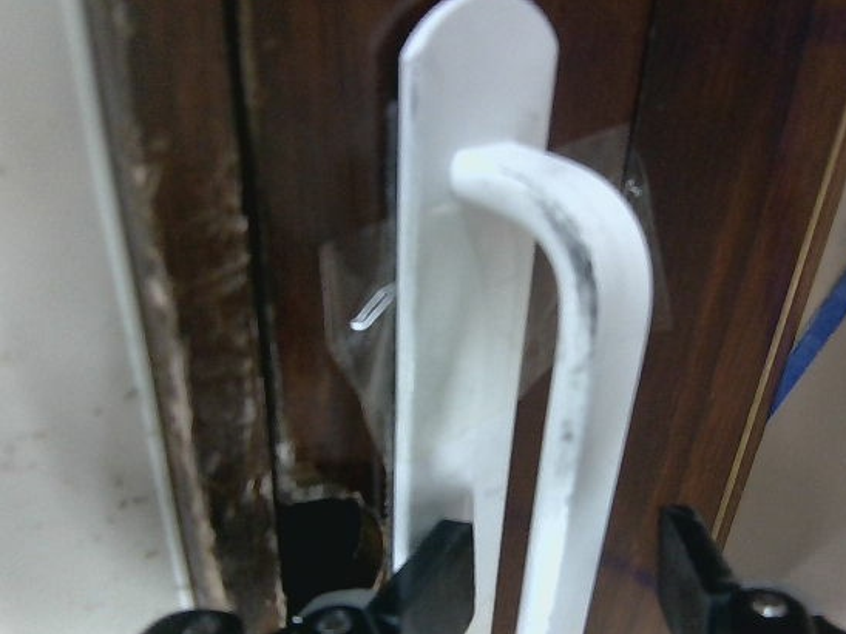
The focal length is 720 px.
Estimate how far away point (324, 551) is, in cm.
13.4
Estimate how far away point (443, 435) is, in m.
0.13
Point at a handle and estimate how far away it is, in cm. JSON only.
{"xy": [482, 190], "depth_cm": 10.5}
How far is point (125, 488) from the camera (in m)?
0.11
